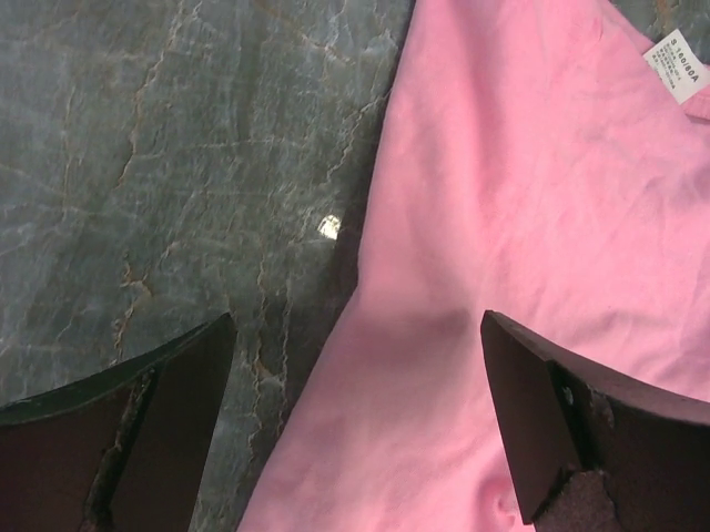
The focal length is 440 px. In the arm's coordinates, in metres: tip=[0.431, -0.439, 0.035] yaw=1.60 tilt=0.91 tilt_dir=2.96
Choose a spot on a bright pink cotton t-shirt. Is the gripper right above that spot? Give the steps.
Bright pink cotton t-shirt: pixel (540, 193)
Where the gripper would land: (356, 321)
Error right in the image ≈ 0.078 m
Error up in the image ≈ 0.049 m
Image right, in the arm's axes = (cos(yaw), sin(yaw)) = (cos(1.60), sin(1.60)) = (-0.029, 1.000)
Image up, in the arm's axes = (-sin(yaw), cos(yaw)) = (-1.000, -0.029)
Move = error right * image right + error up * image up = 0.078 * (-0.029, 1.000) + 0.049 * (-1.000, -0.029) = (-0.051, 0.077) m
Goal = tip + move = (0.431, -0.439) + (-0.051, 0.077) = (0.380, -0.362) m
Length of the move = sqrt((-0.051)^2 + 0.077^2) = 0.092 m
Lined up (within 0.02 m)? 0.092 >= 0.02, so no
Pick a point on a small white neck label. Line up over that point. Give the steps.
Small white neck label: pixel (671, 58)
Where the gripper would land: (356, 321)
Error right in the image ≈ 0.157 m
Error up in the image ≈ 0.116 m
Image right, in the arm's axes = (cos(yaw), sin(yaw)) = (cos(1.60), sin(1.60)) = (-0.029, 1.000)
Image up, in the arm's axes = (-sin(yaw), cos(yaw)) = (-1.000, -0.029)
Move = error right * image right + error up * image up = 0.157 * (-0.029, 1.000) + 0.116 * (-1.000, -0.029) = (-0.121, 0.154) m
Goal = tip + move = (0.431, -0.439) + (-0.121, 0.154) = (0.310, -0.285) m
Length of the move = sqrt((-0.121)^2 + 0.154^2) = 0.196 m
Already lined up (within 0.02 m)? 0.196 >= 0.02, so no
